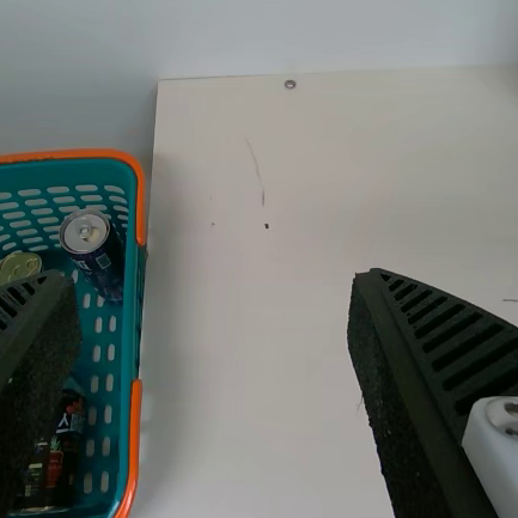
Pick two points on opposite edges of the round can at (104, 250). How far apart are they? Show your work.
Physical span ≈ 5.2 cm
Edge pixels: (80, 269), (119, 239)
Span in pixels = √((119 − 80)² + (269 − 239)²) = 49 px
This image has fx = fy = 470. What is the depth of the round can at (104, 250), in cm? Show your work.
Distance = focal length × physical span ÷ span in pixels = 470 × 5.2 ÷ 49 = 49.9 cm
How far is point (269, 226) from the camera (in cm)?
50.1
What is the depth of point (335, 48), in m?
0.568
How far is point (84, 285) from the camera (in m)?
0.627
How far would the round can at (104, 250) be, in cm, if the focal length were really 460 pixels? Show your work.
Distance = focal length × physical span ÷ span in pixels = 460 × 5.2 ÷ 49 = 48.8 cm
